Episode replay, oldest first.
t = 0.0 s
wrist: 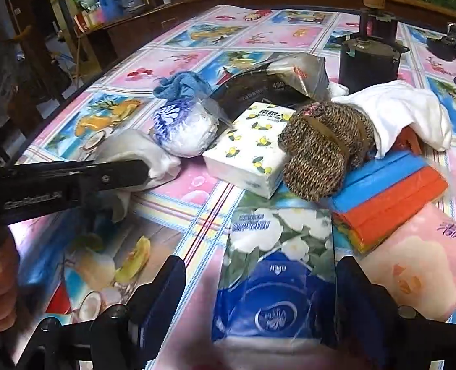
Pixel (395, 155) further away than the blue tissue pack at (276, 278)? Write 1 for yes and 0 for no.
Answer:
1
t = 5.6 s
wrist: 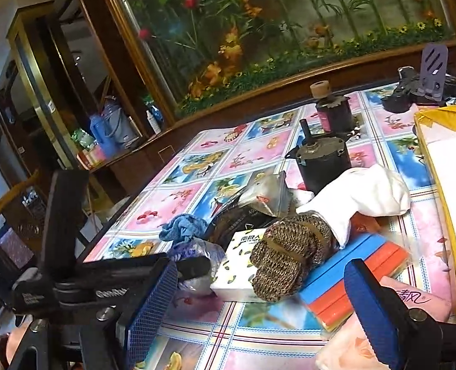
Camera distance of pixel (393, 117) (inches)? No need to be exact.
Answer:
about 14 in
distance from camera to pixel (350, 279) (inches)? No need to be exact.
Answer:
about 4 in
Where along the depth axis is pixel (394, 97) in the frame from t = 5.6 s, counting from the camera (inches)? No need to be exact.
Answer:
about 14 in
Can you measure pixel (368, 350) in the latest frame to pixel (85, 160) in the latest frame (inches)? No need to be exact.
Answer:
about 92 in
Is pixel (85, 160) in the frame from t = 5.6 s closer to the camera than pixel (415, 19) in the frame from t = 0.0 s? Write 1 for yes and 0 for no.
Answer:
0
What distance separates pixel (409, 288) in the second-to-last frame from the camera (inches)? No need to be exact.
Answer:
about 4 in
